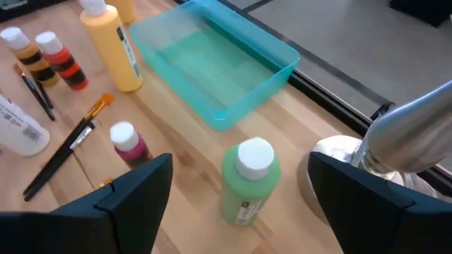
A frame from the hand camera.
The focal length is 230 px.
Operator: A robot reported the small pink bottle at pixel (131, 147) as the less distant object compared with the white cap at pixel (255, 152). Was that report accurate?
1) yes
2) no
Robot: 2
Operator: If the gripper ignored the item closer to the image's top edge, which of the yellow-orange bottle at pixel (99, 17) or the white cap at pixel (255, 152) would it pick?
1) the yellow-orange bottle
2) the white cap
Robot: 2
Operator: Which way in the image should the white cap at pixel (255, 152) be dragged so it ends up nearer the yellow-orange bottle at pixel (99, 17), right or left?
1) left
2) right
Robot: 1
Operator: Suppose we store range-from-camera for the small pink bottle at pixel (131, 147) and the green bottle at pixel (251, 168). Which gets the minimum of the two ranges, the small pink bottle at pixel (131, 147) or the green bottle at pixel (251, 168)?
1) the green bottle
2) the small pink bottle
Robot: 1
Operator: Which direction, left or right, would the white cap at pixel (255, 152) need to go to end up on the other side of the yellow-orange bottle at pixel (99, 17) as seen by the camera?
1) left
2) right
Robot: 1
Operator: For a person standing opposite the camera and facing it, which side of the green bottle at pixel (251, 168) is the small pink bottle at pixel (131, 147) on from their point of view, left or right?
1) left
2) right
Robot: 2
